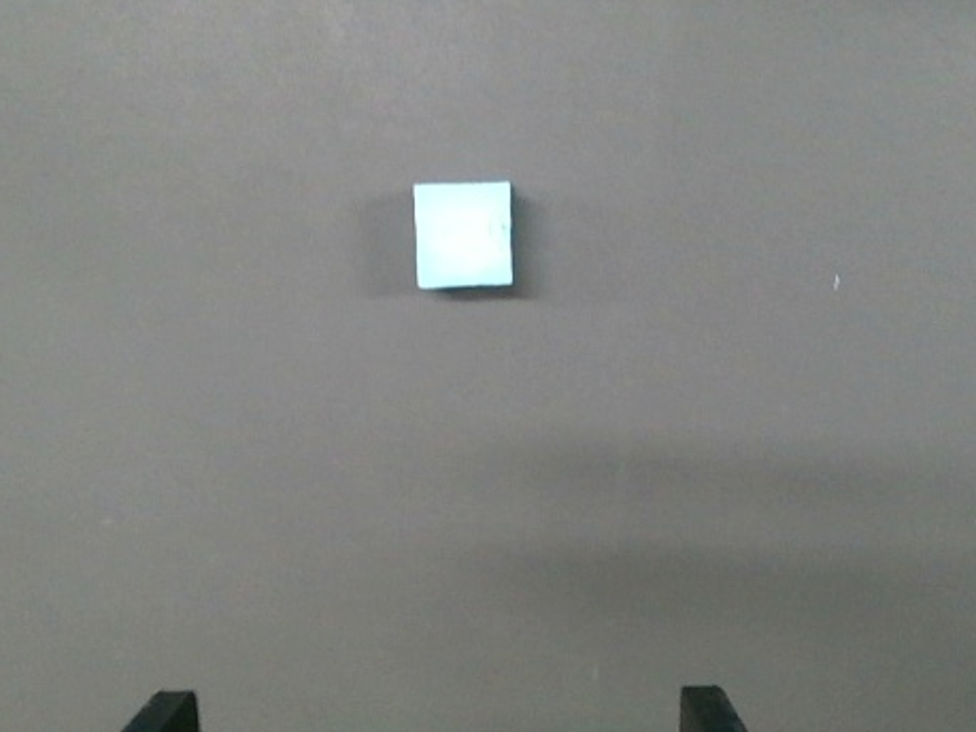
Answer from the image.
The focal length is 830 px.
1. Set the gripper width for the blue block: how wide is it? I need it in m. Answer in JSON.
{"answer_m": 0.060}
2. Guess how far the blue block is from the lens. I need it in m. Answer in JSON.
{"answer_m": 0.504}
